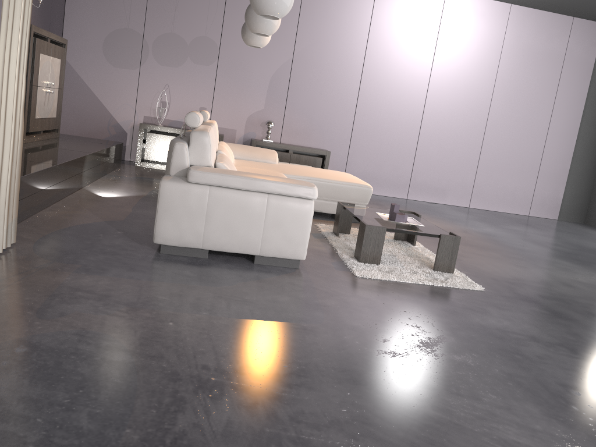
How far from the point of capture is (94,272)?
2.60 metres

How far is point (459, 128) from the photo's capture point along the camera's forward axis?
24.9 ft

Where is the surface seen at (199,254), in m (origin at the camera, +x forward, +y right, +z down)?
(3.12, -0.59, 0.34)

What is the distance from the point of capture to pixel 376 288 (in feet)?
10.0

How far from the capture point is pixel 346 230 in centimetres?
443

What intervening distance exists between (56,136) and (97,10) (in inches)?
78.2

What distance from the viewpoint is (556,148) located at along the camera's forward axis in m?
7.87

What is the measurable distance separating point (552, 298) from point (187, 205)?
2.47 m

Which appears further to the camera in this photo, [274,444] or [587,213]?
[587,213]

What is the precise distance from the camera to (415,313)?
2.74 m

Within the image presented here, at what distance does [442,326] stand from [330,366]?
0.86 m

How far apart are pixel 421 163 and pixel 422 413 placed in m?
6.14

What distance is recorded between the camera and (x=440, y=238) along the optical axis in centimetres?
360

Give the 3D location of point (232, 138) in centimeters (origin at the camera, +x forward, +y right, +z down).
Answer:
(717, -91, -83)

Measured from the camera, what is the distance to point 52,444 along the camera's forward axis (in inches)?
51.9

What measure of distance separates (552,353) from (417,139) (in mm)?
5332

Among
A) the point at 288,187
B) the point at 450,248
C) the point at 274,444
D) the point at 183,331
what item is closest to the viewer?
the point at 274,444

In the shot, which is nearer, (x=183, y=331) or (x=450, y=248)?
(x=183, y=331)

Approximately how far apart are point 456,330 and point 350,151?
5026mm

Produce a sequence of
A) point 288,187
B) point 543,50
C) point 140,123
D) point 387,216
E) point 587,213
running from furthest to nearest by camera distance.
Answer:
point 587,213
point 543,50
point 140,123
point 387,216
point 288,187

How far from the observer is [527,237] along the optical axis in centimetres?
587

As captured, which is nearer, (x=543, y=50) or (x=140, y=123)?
(x=140, y=123)

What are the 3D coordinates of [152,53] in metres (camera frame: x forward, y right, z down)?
(6.84, -1.93, -1.91)
